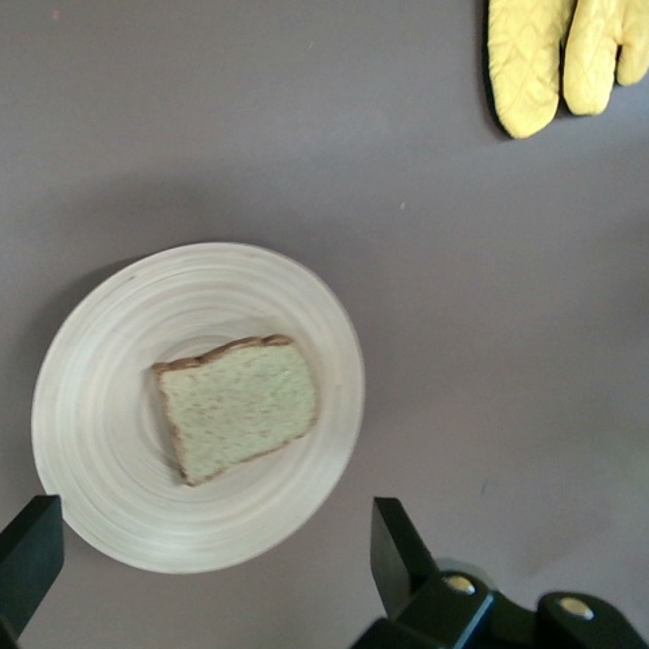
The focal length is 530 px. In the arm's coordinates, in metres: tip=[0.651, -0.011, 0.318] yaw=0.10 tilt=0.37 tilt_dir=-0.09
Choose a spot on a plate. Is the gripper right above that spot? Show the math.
Plate: pixel (187, 300)
Spot straight below the gripper: (112, 356)
Error right in the picture ~ 0.069 m
Error up in the picture ~ 0.042 m
Picture right, in the arm's axes = (cos(yaw), sin(yaw)) = (cos(0.10), sin(0.10)) = (0.995, 0.100)
Picture up, in the arm's axes = (-sin(yaw), cos(yaw)) = (-0.100, 0.995)
Move = error right * picture right + error up * picture up = 0.069 * (0.995, 0.100) + 0.042 * (-0.100, 0.995) = (0.064, 0.049) m
Goal = tip + move = (0.651, -0.011) + (0.064, 0.049) = (0.715, 0.038) m
Distance to move = sqrt(0.064**2 + 0.049**2) = 0.081 m
Lined up (within 0.02 m)? 0.081 >= 0.02, so no
